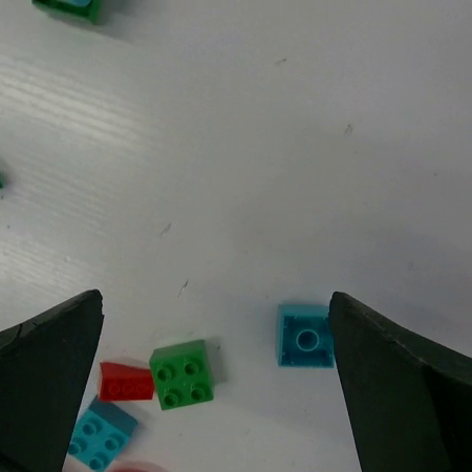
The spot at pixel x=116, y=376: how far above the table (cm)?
1.6 centimetres
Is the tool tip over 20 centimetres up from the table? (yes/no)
No
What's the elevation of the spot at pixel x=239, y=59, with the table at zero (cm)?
0.0 centimetres
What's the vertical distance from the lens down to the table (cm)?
24.3 centimetres
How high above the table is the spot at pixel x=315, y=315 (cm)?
2.2 centimetres
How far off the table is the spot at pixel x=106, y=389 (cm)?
1.5 centimetres
